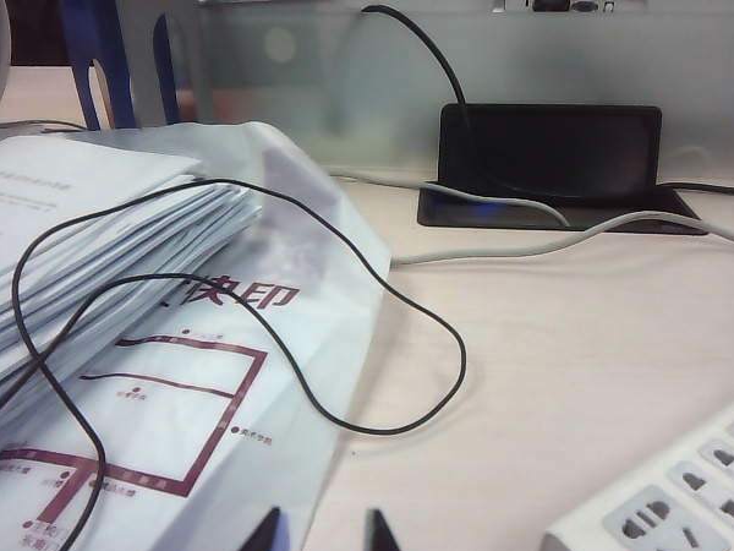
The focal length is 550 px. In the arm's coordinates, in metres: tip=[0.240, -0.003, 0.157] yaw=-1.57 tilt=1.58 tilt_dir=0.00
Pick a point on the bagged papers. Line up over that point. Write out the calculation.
Bagged papers: at (125, 366)
Going straight down, the gripper lands: below the picture
Offset right in the picture: about -0.137 m
Offset up in the picture: about 0.184 m
Picture right, in the arm's axes = (cos(yaw), sin(yaw)) = (cos(-1.57), sin(-1.57)) = (0.001, -1.000)
Picture up, in the arm's axes = (-sin(yaw), cos(yaw)) = (1.000, 0.001)
Move = offset right * picture right + offset up * picture up = -0.137 * (0.001, -1.000) + 0.184 * (1.000, 0.001) = (0.184, 0.137) m
New position = tip + move = (0.240, -0.003) + (0.184, 0.137) = (0.424, 0.134) m
Distance to move = sqrt(0.184^2 + 0.137^2) = 0.229 m
Lined up to begin with (within 0.02 m)? 0.229 >= 0.02, so no
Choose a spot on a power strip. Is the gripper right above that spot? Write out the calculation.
Power strip: at (675, 513)
Going straight down, the gripper lands: below the picture
Offset right in the picture: about 0.120 m
Offset up in the picture: about 0.087 m
Picture right, in the arm's axes = (cos(yaw), sin(yaw)) = (cos(-1.57), sin(-1.57)) = (0.001, -1.000)
Picture up, in the arm's axes = (-sin(yaw), cos(yaw)) = (1.000, 0.001)
Move = offset right * picture right + offset up * picture up = 0.120 * (0.001, -1.000) + 0.087 * (1.000, 0.001) = (0.087, -0.120) m
New position = tip + move = (0.240, -0.003) + (0.087, -0.120) = (0.327, -0.123) m
Distance to move = sqrt(0.087^2 + (-0.120)^2) = 0.148 m
Lined up (within 0.02 m)? 0.148 >= 0.02, so no
